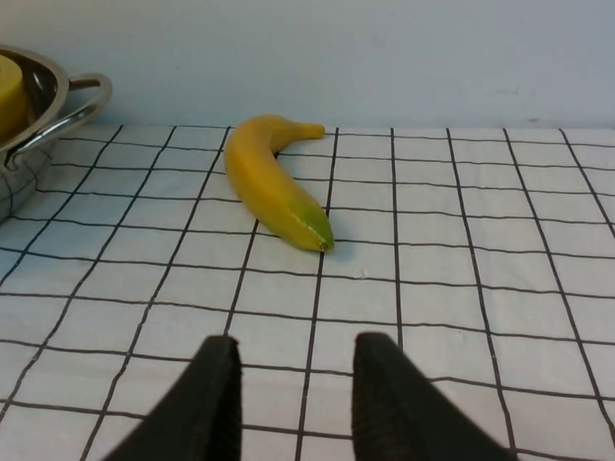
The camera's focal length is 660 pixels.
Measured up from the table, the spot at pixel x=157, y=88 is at 35 mm.
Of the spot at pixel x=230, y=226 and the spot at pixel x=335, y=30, the spot at pixel x=335, y=30 is higher.
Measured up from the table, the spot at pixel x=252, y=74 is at 49 mm.
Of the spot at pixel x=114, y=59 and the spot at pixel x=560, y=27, the spot at pixel x=560, y=27 is higher.
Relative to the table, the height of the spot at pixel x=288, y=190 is 32 mm.
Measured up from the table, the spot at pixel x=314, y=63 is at 60 mm.
